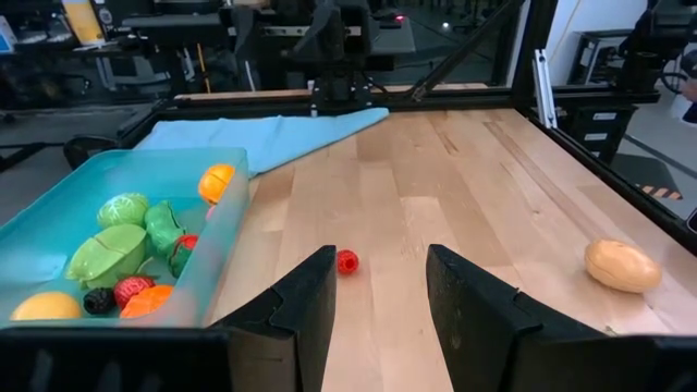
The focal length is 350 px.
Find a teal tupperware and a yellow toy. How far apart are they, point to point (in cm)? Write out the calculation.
Teal tupperware: pixel (49, 229), depth ≈ 35.4 cm
Yellow toy: pixel (219, 174), depth ≈ 40.5 cm
Gap across the image ≈ 16.6 cm
Depth gap = 40.5 - 35.4 = 5.1 cm
Total distance = √(gap across the image² + depth gap²) = √(16.6² + 5.1²) = 17.4 cm
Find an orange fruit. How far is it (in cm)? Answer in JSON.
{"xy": [148, 299], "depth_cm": 26.6}
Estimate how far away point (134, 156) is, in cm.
43.3
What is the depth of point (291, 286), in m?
0.07
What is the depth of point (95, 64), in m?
3.05
